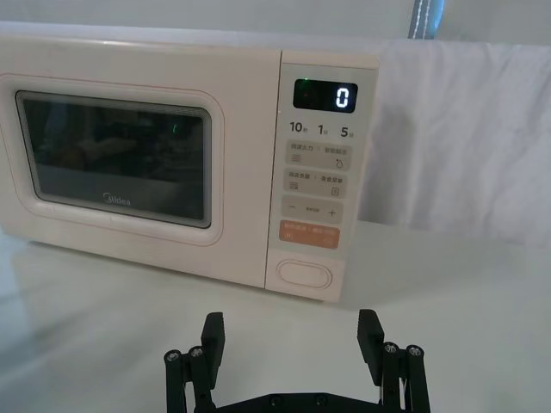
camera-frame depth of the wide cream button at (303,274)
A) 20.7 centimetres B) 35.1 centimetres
B

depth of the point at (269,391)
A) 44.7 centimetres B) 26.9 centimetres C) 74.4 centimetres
B

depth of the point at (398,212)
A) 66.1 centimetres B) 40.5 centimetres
A

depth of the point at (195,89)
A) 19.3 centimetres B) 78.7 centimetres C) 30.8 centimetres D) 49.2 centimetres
C

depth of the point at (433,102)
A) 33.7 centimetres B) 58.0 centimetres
B

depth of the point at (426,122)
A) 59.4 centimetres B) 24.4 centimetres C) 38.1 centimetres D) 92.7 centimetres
A

